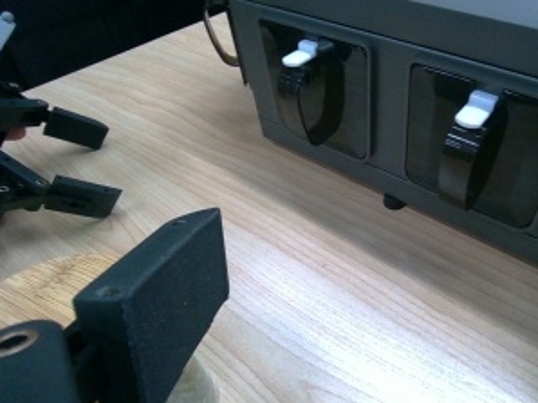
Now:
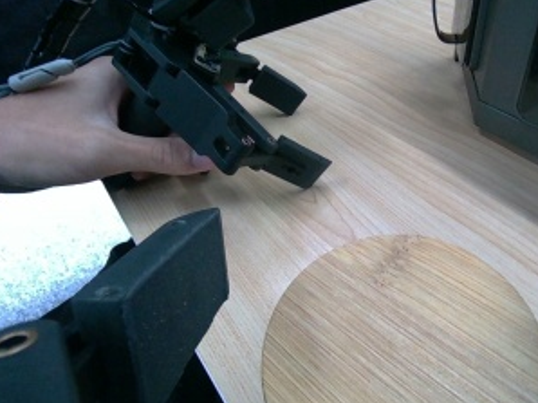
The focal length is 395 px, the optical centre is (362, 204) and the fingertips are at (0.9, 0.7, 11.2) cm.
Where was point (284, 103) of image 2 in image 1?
[86, 140]
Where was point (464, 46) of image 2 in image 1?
[243, 70]
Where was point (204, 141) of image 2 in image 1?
out of view
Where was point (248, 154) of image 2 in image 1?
[9, 200]
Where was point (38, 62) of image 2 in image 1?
out of view
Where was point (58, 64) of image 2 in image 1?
out of view
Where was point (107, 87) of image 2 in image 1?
out of view
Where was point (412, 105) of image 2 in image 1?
[217, 124]
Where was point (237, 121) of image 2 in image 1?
out of view
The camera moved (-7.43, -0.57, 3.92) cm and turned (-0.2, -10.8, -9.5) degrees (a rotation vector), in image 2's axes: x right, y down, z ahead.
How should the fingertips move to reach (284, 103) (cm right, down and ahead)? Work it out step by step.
Same point in image 1: (86, 140)
Lens distortion: small
With the camera's turn undone = (86, 140) rotated by (0.2, 10.8, 9.5) degrees = (197, 111)
Parallax in x = 197 - 284 = -87 px
Pixels from centre = 197 - 362 = -165 px
Depth = (focal length * move right - pixels from centre * move ahead) / parallax = (395 * (-7.43) - (-165) * 3.92) / (-87) = (-2934.85 - (-646.8)) / (-87) = -2288.05 / (-87) = 26.3 cm
Right of the camera = (x - centre x) * depth / focal length = (284 - 362) * 26.3 / 395 = -5.2 cm
Down from the camera = (y - centre y) * depth / focal length = (103 - 204) * 26.3 / 395 = -6.7 cm
From the fingertips = (right, down, depth) - fingertips = (-5.2, -6.7, 26.3) - (0.9, 0.7, 11.2) = (-6.1, -7.4, 15.1) cm
Is that point where the fingertips would close? no
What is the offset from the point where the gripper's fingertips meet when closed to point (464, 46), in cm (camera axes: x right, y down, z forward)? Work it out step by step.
Same point in image 1: (243, 70)
Lens distortion: small
With the camera's turn undone = (243, 70) rotated by (0.2, 10.8, 9.5) degrees = (343, 62)
Parallax in x = 343 - 464 = -121 px
Pixels from centre = 343 - 362 = -19 px
Depth = (focal length * move right - pixels from centre * move ahead) / parallax = (395 * (-7.43) - (-19) * 3.92) / (-121) = (-2934.85 - (-74.48)) / (-121) = -2860.37 / (-121) = 23.6 cm
Right of the camera = (x - centre x) * depth / focal length = (464 - 362) * 23.6 / 395 = 6.1 cm
Down from the camera = (y - centre y) * depth / focal length = (46 - 204) * 23.6 / 395 = -9.4 cm
From the fingertips = (right, down, depth) - fingertips = (6.1, -9.4, 23.6) - (0.9, 0.7, 11.2) = (5.2, -10.1, 12.4) cm
Is that point where the fingertips would close? no
